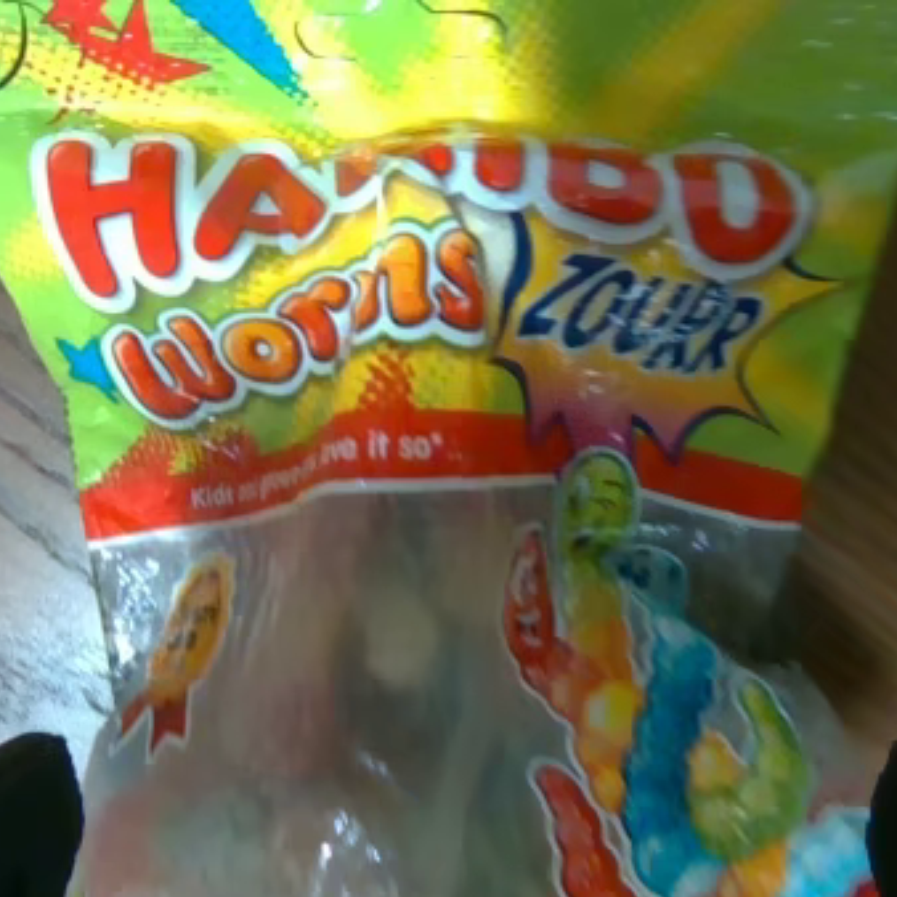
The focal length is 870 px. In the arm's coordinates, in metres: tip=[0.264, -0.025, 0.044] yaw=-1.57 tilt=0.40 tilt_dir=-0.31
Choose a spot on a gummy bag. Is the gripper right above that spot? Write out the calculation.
Gummy bag: pixel (428, 250)
Going straight down, the gripper lands at: (421, 647)
Gap right in the picture ≈ -0.002 m
Gap up in the picture ≈ 0.063 m
Picture right, in the arm's axes = (cos(yaw), sin(yaw)) = (cos(-1.57), sin(-1.57)) = (0.001, -1.000)
Picture up, in the arm's axes = (-sin(yaw), cos(yaw)) = (1.000, 0.001)
Move = gap right × picture right + gap up × picture up = -0.002 × (0.001, -1.000) + 0.063 × (1.000, 0.001) = (0.063, 0.002) m
Target = tip + move = (0.264, -0.025) + (0.063, 0.002) = (0.327, -0.023) m
Distance to move = √(0.063² + 0.002²) = 0.063 m
Lined up (within 0.02 m)? 0.063 ≥ 0.02, so no
